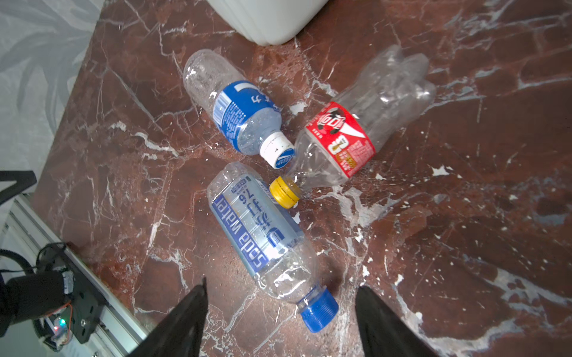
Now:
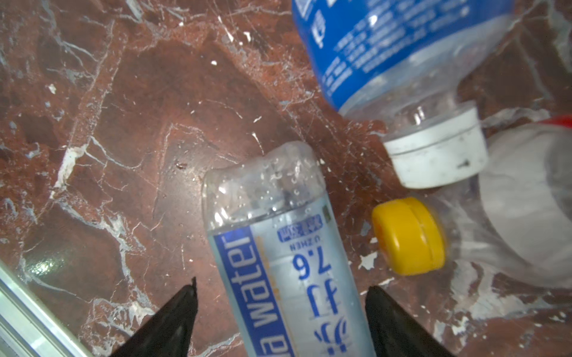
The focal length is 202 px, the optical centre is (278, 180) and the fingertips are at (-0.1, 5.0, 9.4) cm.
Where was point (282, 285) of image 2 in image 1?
[238, 209]
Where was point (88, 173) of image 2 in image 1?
[162, 233]
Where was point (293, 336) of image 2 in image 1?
[249, 230]
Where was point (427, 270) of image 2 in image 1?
[294, 203]
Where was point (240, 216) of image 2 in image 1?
[218, 193]
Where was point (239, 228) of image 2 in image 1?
[219, 196]
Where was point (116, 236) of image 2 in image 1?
[177, 262]
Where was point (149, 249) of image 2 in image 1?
[193, 262]
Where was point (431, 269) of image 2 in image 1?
[295, 203]
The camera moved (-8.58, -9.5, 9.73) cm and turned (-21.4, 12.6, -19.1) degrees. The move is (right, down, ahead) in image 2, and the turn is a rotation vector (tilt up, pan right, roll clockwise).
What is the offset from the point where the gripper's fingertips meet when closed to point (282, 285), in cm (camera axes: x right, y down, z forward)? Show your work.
In image 1: (238, 209)
Lens distortion: small
With the camera's turn undone = (238, 209) rotated by (21.4, -12.6, 19.1) degrees = (192, 108)
Disparity in y = 108 - 285 = -177 px
Pixels from centre = 108 - 180 = -72 px
Depth = (focal length × move down - pixels from centre × move ahead) / disparity = (202 × (-9.5) - (-72) × 9.73) / (-177) = (-1919 - (-700.56)) / (-177) = -1218.44 / (-177) = 6.9 cm
Right of the camera ≈ 0.1 cm
Down from the camera ≈ 3.4 cm
From the fingertips = (right, down, depth) - fingertips = (0.1, 3.4, 6.9) - (-0.1, 5.0, 9.4) = (0.2, -1.6, -2.5) cm
Between the fingers? no
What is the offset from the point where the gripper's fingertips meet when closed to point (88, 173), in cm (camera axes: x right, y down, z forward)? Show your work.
In image 1: (162, 233)
Lens distortion: small, but non-square pixels can throw off triangulation
Depth by eye ≈ 15.0 cm
Right of the camera = (x - centre x) × depth / focal length = (88 - 278) × 15.0 / 202 = -14.1 cm
Down from the camera = (y - centre y) × depth / focal length = (173 - 180) × 15.0 / 202 = -0.5 cm
From the fingertips = (right, down, depth) - fingertips = (-14.1, -0.5, 15.0) - (-0.1, 5.0, 9.4) = (-14.0, -5.5, 5.6) cm
Between the fingers? no
